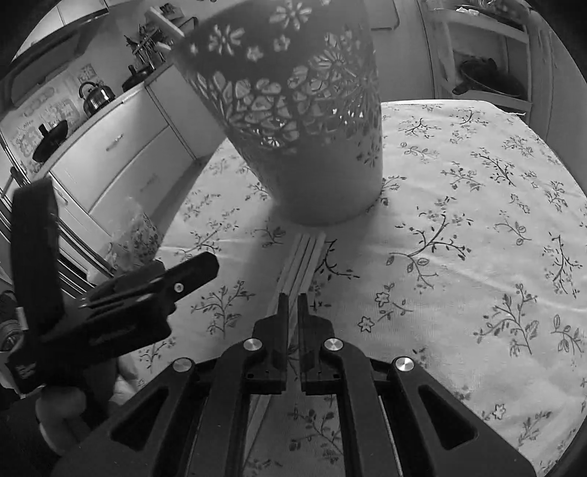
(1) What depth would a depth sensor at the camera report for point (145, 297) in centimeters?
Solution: About 7.7cm from the camera.
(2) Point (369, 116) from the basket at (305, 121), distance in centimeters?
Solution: I'd say 4.4cm.
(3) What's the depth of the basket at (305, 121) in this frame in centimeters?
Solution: Roughly 10.2cm from the viewpoint.
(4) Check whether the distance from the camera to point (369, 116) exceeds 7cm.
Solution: yes
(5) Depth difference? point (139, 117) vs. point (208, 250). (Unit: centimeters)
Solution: That's about 73.5cm.
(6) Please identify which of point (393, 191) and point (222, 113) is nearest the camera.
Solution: Point (222, 113), it seems.
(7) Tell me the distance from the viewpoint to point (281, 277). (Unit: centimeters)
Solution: Roughly 15.5cm from the viewpoint.
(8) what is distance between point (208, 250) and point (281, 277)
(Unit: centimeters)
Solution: About 8.7cm.
